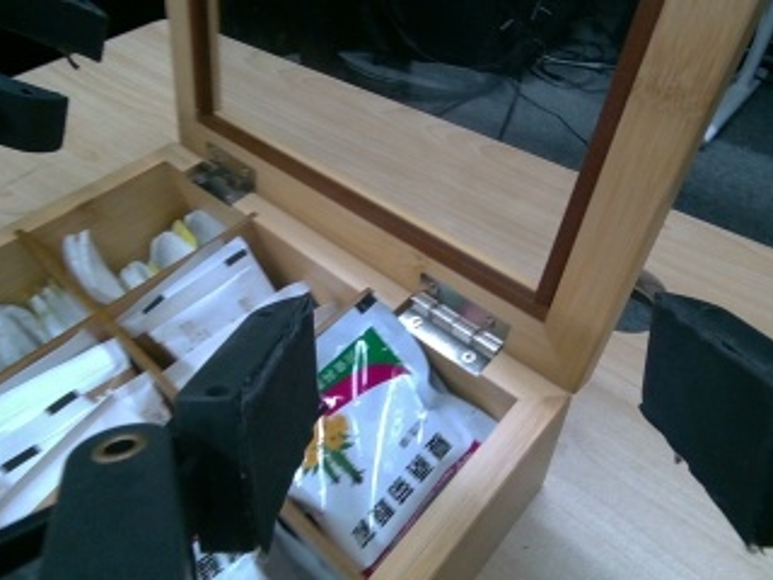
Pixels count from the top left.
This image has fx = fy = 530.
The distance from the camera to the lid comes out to 0.319 m.
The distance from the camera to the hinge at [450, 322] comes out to 0.183 m.
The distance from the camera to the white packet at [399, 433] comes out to 0.173 m.
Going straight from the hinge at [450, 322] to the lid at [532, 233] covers 0.153 m.
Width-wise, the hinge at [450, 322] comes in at 0.021 m.
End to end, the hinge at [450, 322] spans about 0.037 m.
